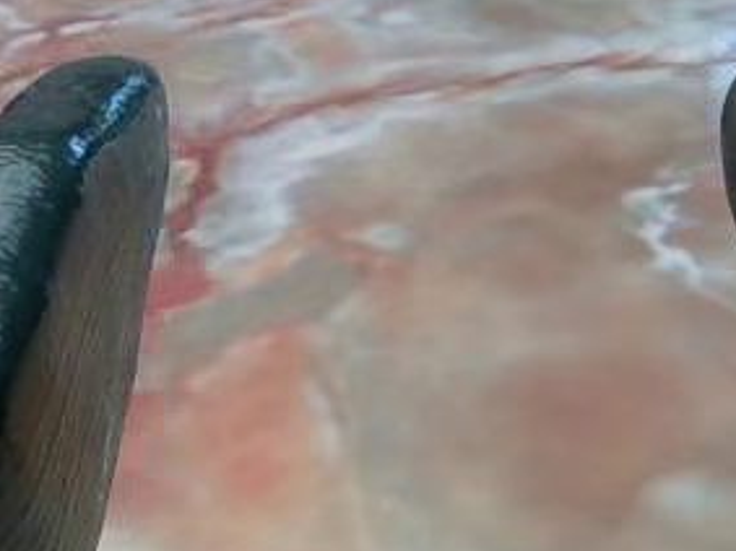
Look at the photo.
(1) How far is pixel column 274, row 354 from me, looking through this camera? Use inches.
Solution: 13.1 inches
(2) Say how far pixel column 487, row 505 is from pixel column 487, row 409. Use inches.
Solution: 1.4 inches
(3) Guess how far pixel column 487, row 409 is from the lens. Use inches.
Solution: 11.9 inches
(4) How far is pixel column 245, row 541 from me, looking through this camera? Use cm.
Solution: 26.9 centimetres
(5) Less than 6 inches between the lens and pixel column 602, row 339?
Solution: no
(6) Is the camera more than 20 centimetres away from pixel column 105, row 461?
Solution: no
